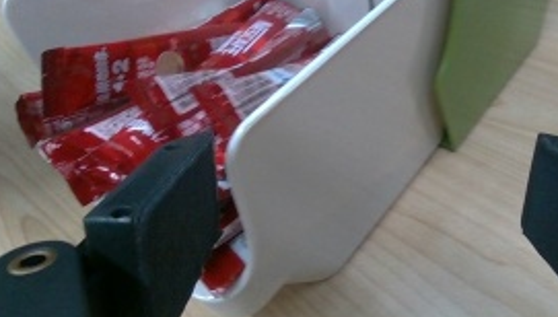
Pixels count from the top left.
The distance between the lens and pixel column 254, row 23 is 0.221 m.
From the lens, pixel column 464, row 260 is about 0.190 m away.
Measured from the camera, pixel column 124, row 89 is 0.191 m away.
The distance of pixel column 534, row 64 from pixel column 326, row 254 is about 0.195 m.
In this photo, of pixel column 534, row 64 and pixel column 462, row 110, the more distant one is pixel column 534, row 64.
